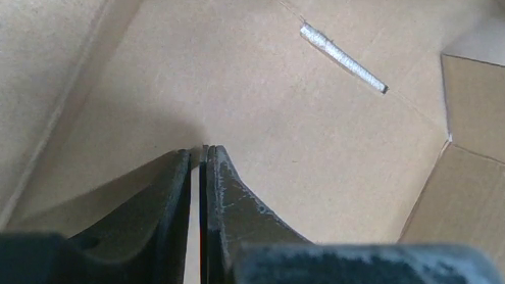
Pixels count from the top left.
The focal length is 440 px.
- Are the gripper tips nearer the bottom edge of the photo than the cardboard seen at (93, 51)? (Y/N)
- Y
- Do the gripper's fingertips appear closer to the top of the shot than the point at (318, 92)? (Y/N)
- N
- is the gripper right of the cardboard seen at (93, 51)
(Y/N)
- Y
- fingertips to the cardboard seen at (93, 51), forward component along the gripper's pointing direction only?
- ~0.011 metres
